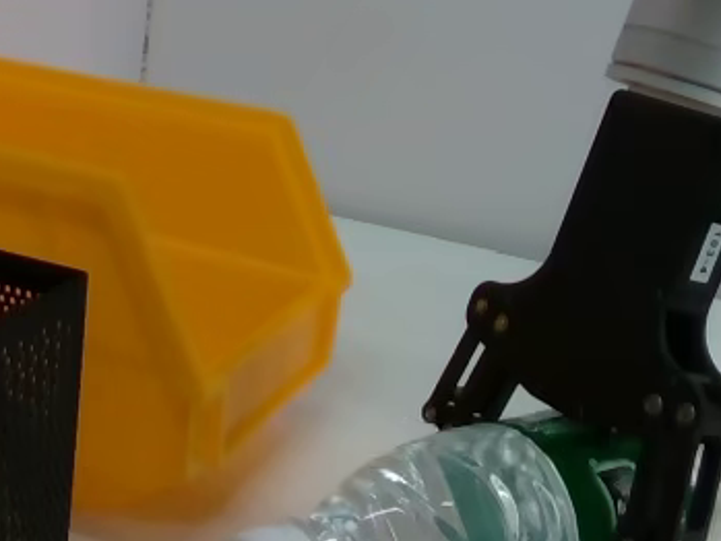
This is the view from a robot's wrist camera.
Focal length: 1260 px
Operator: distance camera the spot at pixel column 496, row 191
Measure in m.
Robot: 0.794
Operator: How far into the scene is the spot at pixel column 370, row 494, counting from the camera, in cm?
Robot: 35.7
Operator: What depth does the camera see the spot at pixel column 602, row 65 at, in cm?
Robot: 75.5
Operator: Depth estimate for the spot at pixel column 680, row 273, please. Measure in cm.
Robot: 37.2
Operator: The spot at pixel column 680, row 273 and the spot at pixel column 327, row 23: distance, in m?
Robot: 0.465
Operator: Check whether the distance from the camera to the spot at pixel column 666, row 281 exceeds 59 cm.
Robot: No
